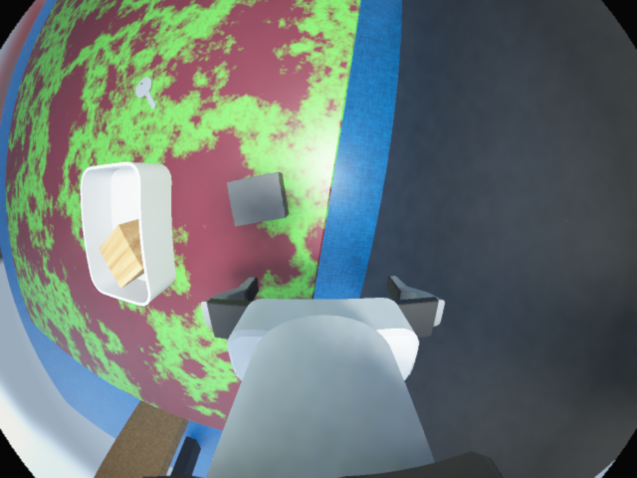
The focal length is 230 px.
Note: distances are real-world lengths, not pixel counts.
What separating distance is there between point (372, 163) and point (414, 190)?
34.5 centimetres

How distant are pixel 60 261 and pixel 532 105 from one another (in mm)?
851

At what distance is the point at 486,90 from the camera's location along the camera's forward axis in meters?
0.297

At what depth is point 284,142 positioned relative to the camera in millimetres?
213

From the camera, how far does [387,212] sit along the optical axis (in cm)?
85.9

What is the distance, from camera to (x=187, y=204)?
0.737ft

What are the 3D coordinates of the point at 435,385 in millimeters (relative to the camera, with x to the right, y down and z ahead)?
(237, 297, 358)

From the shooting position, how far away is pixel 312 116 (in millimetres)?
207

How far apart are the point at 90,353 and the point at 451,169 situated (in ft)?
3.055

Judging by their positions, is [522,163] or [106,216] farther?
[522,163]

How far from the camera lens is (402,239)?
68.5 centimetres

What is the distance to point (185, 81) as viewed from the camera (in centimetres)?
18.9

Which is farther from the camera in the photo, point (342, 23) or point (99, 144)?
point (99, 144)

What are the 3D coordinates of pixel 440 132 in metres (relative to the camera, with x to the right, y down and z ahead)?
(0.313, -0.272, 0.491)

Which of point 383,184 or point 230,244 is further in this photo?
point 383,184

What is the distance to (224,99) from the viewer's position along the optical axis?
198mm

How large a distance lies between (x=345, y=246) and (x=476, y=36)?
906mm

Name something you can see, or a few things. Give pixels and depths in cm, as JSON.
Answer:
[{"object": "key", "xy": [145, 91], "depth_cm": 18.5}, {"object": "bin", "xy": [120, 205], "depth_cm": 21.8}, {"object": "block", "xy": [258, 198], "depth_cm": 19.8}]
